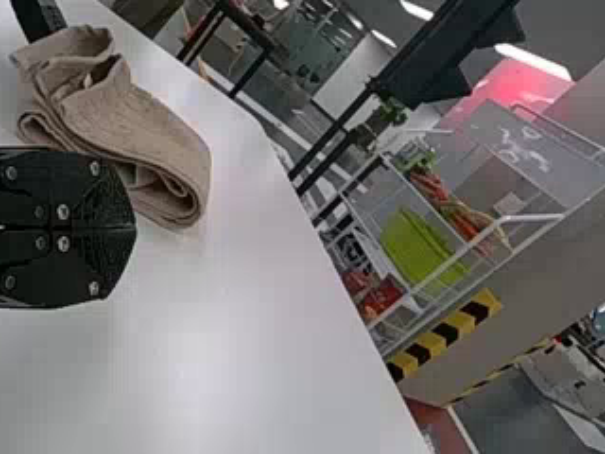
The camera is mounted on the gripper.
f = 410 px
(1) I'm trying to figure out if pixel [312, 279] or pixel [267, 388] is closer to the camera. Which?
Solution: pixel [267, 388]
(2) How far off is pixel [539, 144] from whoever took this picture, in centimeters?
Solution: 179 cm
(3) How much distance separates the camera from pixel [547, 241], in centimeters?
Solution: 205 cm
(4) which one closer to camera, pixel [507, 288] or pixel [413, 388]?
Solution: pixel [507, 288]
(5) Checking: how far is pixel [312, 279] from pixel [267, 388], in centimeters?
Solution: 25 cm
